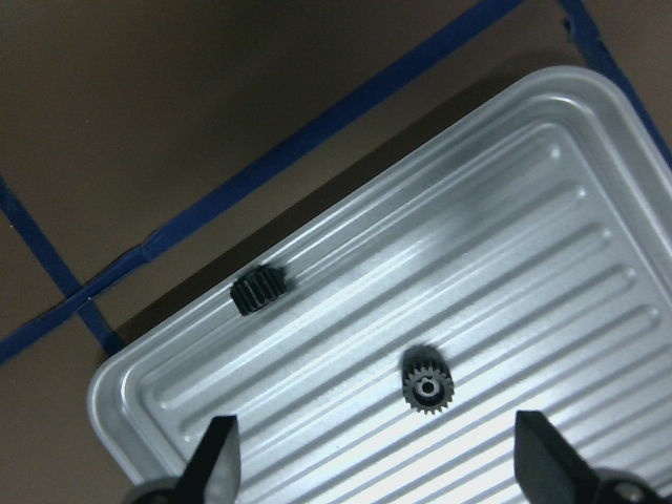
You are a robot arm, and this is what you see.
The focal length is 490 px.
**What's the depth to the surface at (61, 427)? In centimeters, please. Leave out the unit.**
23.9

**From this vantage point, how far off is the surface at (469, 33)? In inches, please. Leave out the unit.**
7.7

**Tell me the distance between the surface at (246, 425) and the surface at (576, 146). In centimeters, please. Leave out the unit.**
18.8

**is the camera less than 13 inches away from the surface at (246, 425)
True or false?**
true

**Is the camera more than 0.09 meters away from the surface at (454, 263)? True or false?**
true

